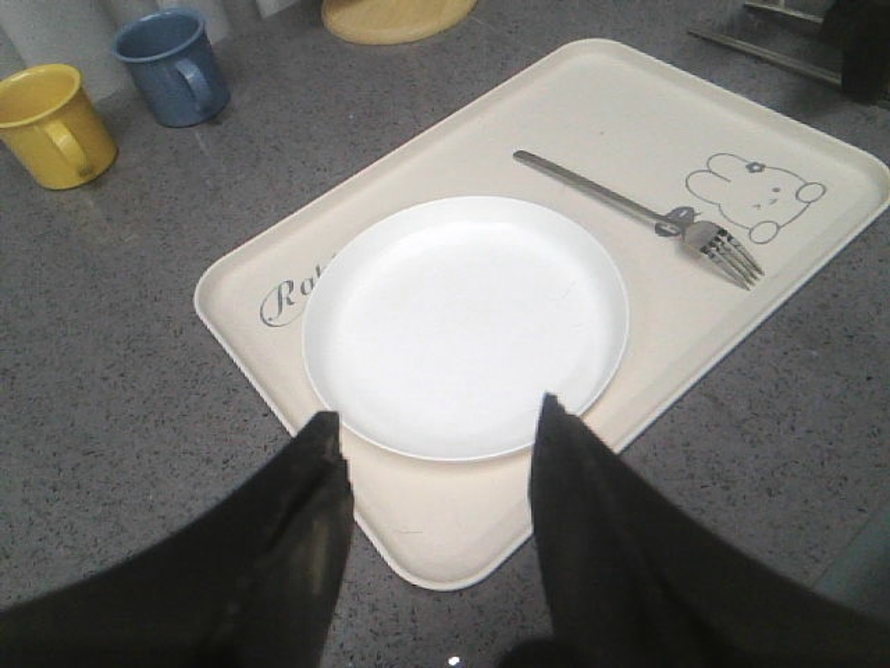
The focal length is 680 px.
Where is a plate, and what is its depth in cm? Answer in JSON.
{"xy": [467, 306], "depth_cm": 40.5}
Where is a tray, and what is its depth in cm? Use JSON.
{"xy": [598, 107], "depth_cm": 50.9}
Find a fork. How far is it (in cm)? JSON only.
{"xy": [705, 237], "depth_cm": 40.8}
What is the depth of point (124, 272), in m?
0.47
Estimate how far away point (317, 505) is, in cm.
9.4
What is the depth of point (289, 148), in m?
0.53
